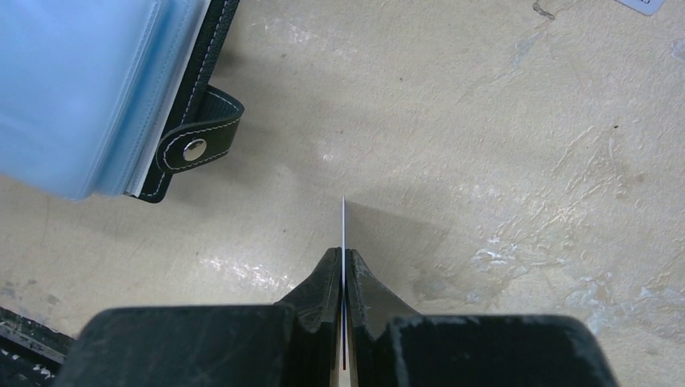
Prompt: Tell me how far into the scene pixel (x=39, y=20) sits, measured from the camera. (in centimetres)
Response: 11.4 cm

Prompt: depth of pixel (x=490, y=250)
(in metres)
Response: 0.177 m

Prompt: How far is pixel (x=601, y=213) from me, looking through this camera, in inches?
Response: 6.6 in

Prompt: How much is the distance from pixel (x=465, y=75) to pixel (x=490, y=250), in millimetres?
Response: 91 mm

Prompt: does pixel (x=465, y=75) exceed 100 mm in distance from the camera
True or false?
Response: True

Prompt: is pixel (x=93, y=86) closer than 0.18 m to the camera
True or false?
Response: True

